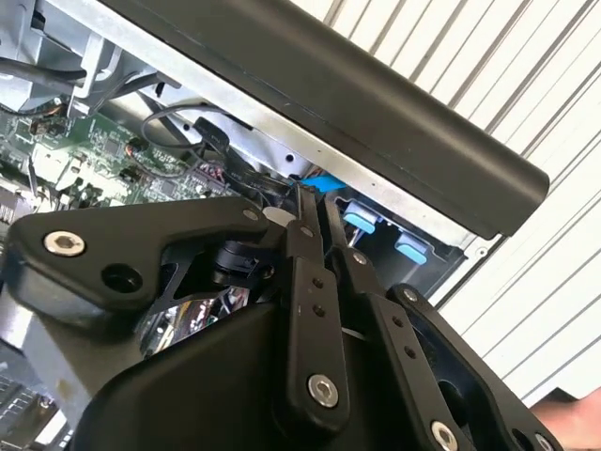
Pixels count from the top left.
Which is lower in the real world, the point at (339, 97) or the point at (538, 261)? the point at (538, 261)
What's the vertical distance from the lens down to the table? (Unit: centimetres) around 32.2 centimetres
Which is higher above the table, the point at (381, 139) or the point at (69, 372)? the point at (69, 372)
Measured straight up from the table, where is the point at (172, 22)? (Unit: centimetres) around 16.2 centimetres
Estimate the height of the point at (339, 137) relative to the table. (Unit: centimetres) around 16.3 centimetres
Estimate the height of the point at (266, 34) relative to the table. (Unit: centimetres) around 16.1 centimetres
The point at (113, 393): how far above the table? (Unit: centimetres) around 28.5 centimetres
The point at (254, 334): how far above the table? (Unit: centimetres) around 26.1 centimetres
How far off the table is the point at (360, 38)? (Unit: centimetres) around 0.0 centimetres
